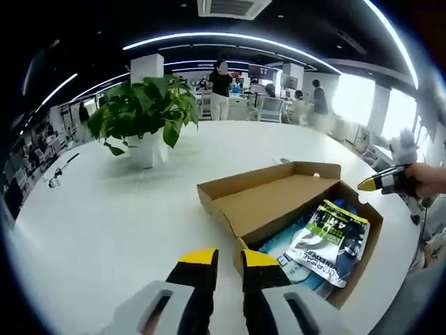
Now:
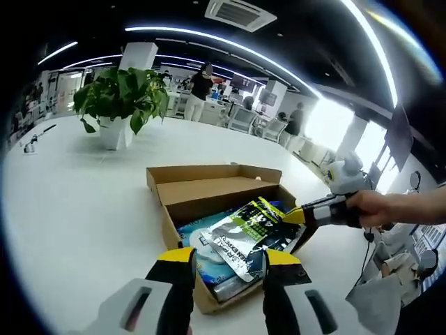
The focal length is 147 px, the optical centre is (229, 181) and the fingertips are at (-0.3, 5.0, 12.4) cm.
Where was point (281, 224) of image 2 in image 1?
[351, 222]
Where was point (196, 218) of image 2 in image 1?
[269, 237]
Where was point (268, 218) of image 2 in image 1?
[339, 219]
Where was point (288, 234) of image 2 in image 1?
[360, 230]
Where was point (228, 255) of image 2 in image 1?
[318, 268]
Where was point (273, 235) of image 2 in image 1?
[349, 235]
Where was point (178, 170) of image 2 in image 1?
[232, 181]
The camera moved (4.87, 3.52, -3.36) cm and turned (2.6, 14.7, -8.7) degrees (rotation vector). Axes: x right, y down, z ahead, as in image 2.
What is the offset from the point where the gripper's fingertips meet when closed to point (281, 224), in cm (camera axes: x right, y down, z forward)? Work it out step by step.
In image 1: (351, 222)
Lens distortion: too large to triangulate
Estimated depth ≈ 27.0 cm
Right of the camera ≈ 10.3 cm
Down from the camera ≈ 8.5 cm
From the fingertips = (right, down, depth) - fingertips = (10.3, 8.5, 27.0) - (-0.3, 5.0, 12.4) = (10.6, 3.5, 14.6) cm
Between the fingers? no
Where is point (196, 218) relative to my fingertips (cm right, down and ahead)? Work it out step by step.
In image 1: (269, 237)
Lens distortion: too large to triangulate
Estimated depth ≈ 24.9 cm
Right of the camera ≈ -5.9 cm
Down from the camera ≈ 6.5 cm
From the fingertips = (right, down, depth) - fingertips = (-5.9, 6.5, 24.9) - (-0.3, 5.0, 12.4) = (-5.6, 1.5, 12.5) cm
Between the fingers? no
